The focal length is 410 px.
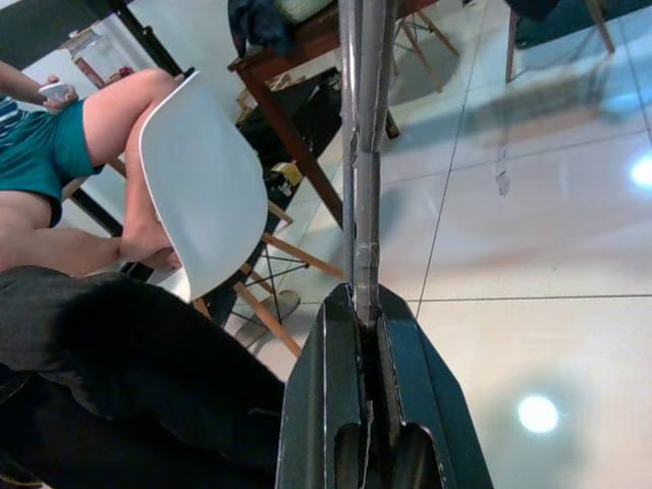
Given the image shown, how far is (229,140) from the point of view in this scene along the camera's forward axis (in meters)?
0.845

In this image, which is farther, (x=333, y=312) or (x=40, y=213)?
(x=40, y=213)

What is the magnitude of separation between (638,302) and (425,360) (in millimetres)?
974

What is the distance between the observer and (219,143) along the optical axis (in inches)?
32.56

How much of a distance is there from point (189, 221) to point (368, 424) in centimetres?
77.4

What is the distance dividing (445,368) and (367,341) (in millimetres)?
18

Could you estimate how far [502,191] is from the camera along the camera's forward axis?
127.0 centimetres

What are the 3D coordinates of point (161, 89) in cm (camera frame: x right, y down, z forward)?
(-39.5, -36.2, 100.9)

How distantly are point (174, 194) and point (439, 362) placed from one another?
2.468 ft

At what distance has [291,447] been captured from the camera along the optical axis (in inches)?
2.60

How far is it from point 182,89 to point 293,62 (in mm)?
380

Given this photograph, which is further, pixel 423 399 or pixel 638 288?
pixel 638 288

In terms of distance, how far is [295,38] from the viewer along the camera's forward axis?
3.233 feet

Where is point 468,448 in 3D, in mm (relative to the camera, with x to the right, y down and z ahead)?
(23, 33, 65)

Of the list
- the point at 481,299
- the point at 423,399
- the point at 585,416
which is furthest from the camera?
the point at 481,299

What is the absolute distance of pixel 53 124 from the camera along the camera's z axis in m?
0.985

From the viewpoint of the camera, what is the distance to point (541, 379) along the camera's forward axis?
825mm

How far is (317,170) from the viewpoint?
127.5 cm

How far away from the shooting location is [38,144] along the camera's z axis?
959 millimetres

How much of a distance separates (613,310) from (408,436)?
0.974 metres

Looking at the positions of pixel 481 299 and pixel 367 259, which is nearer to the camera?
pixel 367 259

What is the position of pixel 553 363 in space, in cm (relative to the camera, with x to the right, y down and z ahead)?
(46.7, 25.5, 83.2)

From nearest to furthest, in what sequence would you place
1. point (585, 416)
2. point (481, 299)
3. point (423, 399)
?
point (423, 399) → point (585, 416) → point (481, 299)
